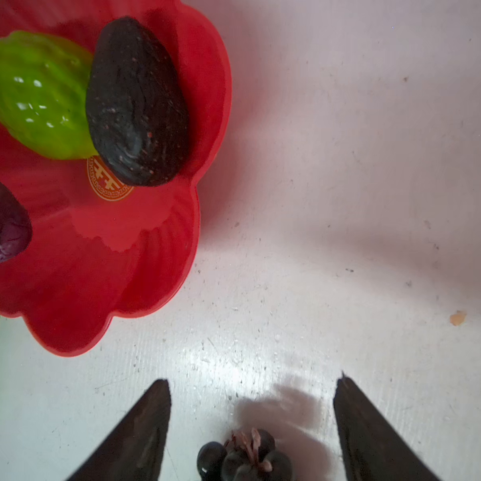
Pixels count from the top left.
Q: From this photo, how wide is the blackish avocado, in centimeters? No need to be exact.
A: About 6 centimeters across.
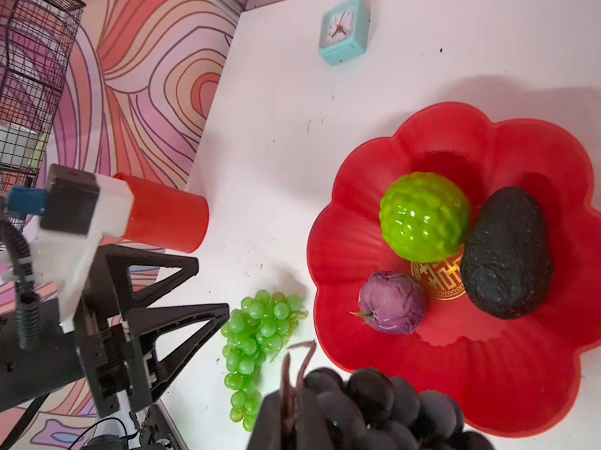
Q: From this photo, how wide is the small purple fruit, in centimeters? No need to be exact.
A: About 6 centimeters across.
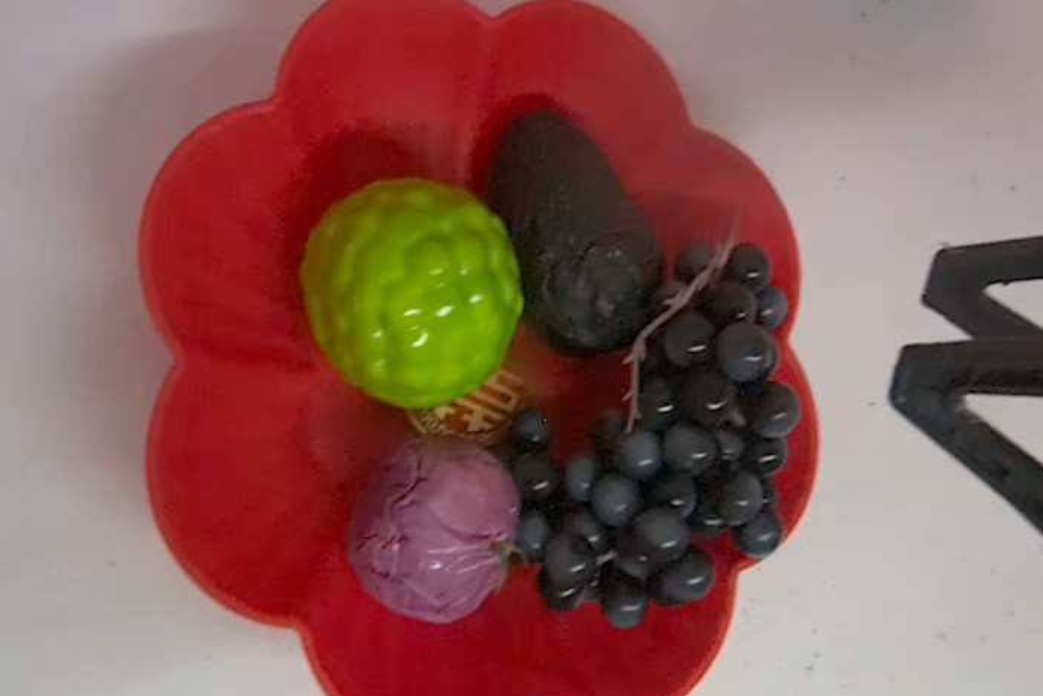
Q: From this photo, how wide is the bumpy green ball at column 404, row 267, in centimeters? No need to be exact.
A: About 7 centimeters across.
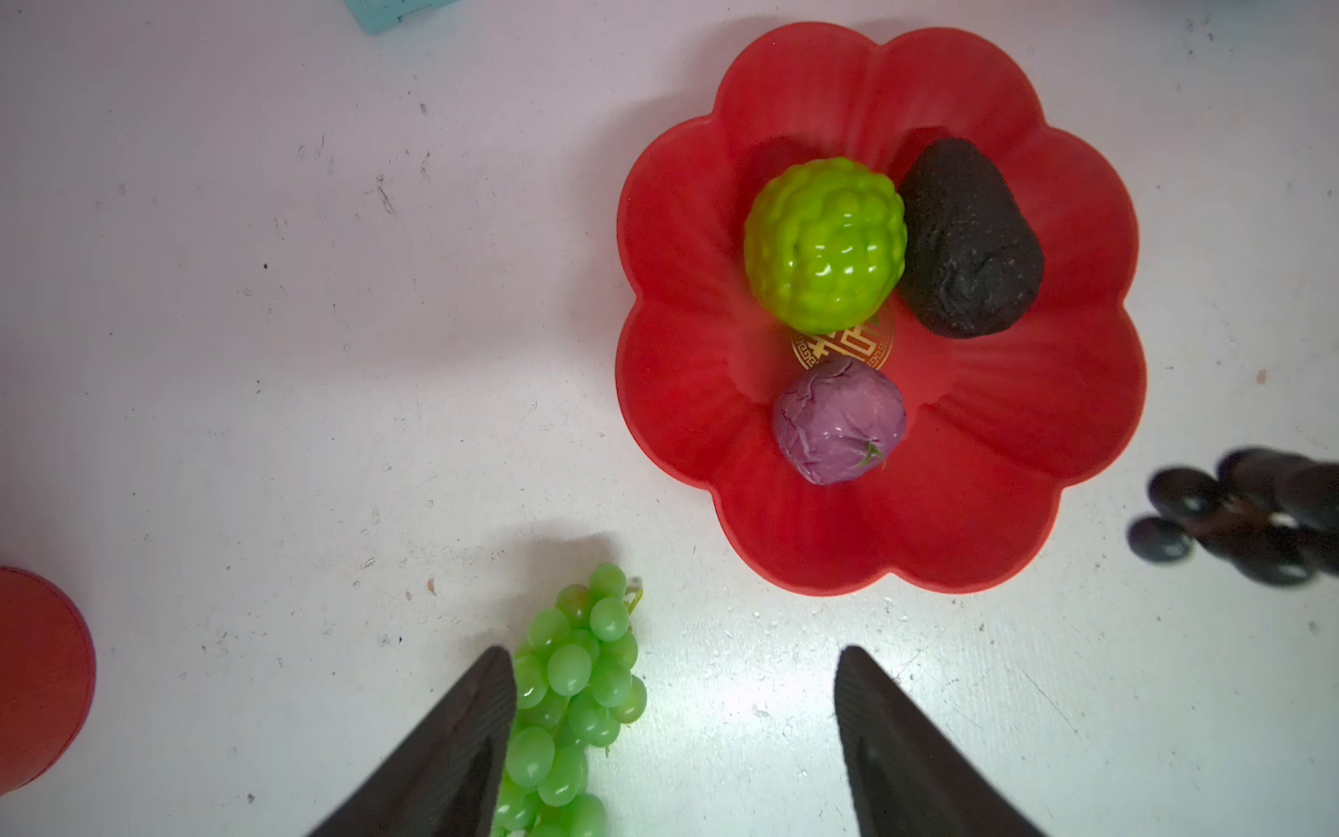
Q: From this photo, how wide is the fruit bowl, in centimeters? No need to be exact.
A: About 24 centimeters across.
